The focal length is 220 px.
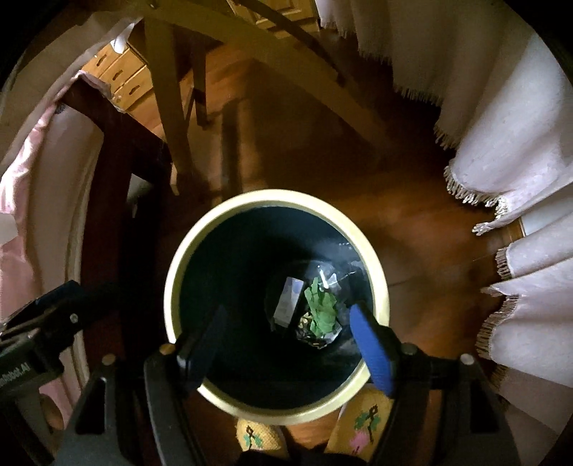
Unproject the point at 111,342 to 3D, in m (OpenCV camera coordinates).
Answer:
(-0.387, 0.209, 0.329)

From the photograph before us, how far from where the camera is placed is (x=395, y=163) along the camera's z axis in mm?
410

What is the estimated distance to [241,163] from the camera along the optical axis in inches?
21.08

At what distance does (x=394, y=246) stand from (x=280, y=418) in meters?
0.34

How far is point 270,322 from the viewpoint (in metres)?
0.40

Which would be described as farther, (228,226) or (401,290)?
(401,290)

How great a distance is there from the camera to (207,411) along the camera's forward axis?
0.42 meters

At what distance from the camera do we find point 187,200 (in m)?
0.57

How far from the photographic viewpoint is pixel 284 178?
1.593 feet

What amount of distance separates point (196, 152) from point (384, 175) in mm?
543

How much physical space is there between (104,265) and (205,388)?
38.4 centimetres

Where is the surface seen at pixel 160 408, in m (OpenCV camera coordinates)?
(-0.040, 0.051, 0.046)

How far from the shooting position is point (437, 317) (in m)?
0.33

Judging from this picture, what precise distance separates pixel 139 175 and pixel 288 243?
581 millimetres

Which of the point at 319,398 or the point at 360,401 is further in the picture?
the point at 360,401

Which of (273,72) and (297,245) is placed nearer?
(297,245)

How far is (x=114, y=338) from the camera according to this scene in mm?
343

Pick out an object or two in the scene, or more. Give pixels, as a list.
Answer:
- white fringed cloth (501, 172)
